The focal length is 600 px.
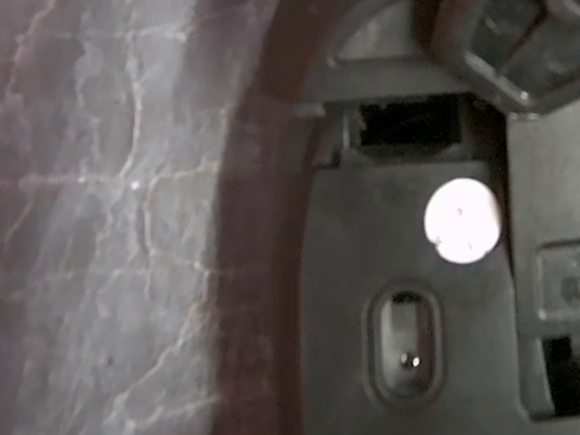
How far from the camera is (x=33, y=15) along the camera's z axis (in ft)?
0.370

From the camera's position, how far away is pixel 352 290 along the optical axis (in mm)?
77

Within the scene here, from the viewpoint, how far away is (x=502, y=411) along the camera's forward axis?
7.4cm

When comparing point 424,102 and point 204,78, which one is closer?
point 424,102

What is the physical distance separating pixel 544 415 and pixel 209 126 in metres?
0.069

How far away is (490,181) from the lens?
0.072 m

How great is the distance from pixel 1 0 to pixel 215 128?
0.124 feet

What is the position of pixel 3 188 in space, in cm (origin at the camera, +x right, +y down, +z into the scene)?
(-4.2, -0.6, 11.4)

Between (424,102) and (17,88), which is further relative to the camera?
(17,88)

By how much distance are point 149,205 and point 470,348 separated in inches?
2.35

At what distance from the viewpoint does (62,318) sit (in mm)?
113

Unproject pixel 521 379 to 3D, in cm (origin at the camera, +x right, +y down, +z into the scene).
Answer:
(2.9, 1.9, 7.4)

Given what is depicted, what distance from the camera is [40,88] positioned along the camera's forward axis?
0.113 m

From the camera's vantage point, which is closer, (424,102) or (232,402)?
(424,102)

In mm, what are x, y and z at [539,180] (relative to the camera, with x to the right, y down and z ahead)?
(30, -4, 70)

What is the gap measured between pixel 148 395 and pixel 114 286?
0.017 metres

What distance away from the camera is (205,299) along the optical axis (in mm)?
111

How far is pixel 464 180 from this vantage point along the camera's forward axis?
0.237 ft

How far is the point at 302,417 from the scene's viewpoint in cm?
8.0
